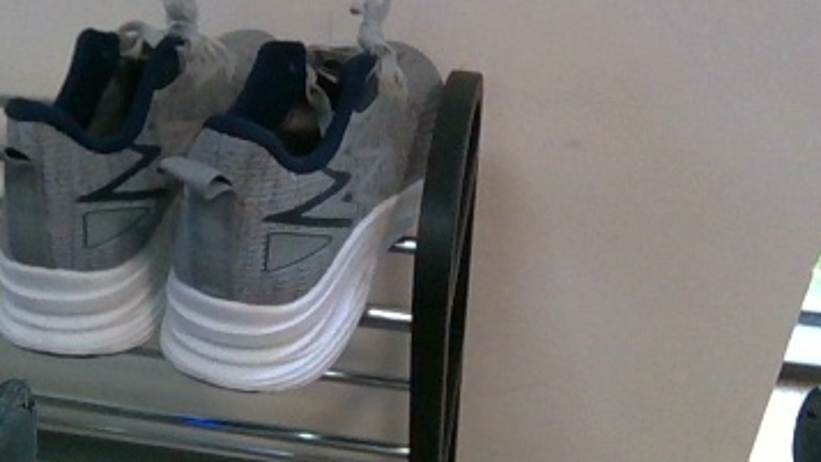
<question>How deep is the grey sneaker seen at [302, 182] relative to the fingertips, in the gripper's pointing direction, in cm? Just the number.</question>
<answer>23.9</answer>
<question>Is it a move to the right to line the TCP up with the grey sneaker seen at [302, 182]?</question>
<answer>no</answer>
